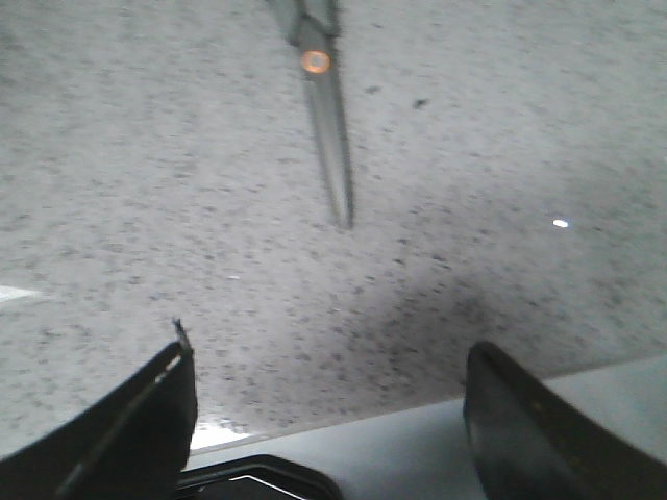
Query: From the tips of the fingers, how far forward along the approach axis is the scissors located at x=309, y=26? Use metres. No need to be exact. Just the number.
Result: 0.17
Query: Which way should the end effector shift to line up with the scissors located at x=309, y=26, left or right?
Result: left
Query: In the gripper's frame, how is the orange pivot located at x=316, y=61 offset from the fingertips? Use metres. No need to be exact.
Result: 0.01 left; 0.06 up; 0.16 forward
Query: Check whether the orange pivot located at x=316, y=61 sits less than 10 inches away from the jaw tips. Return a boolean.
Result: true
